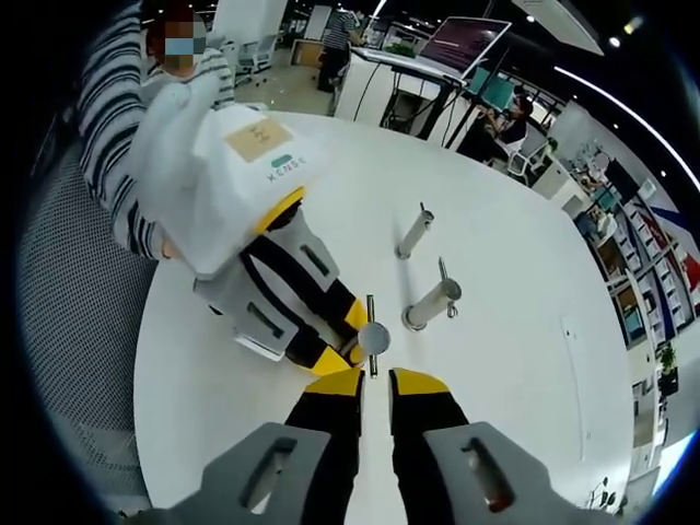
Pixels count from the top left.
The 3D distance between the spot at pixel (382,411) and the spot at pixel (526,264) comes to 35 cm.
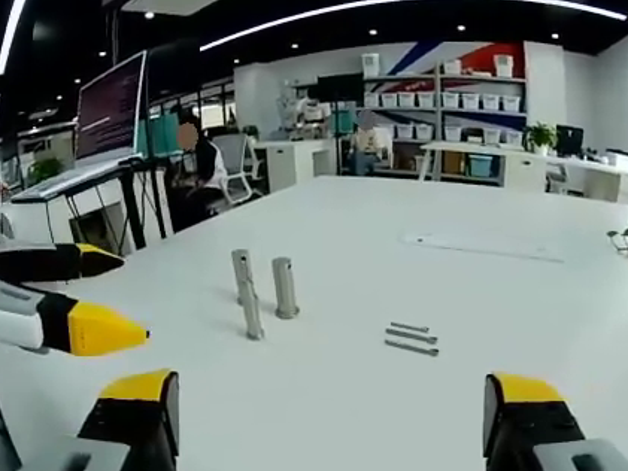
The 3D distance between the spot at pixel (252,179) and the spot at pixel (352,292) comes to 360 cm.
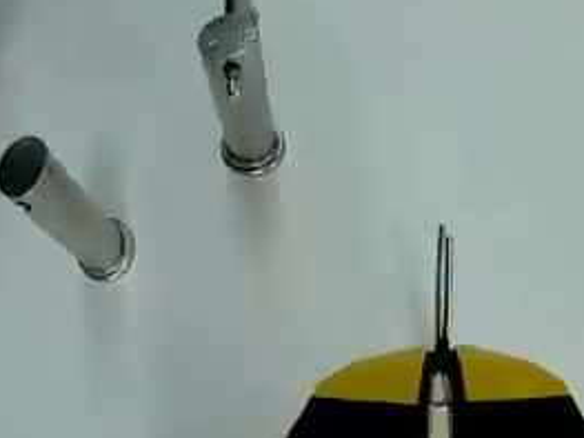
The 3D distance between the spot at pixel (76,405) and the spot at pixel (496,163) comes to 20 cm.
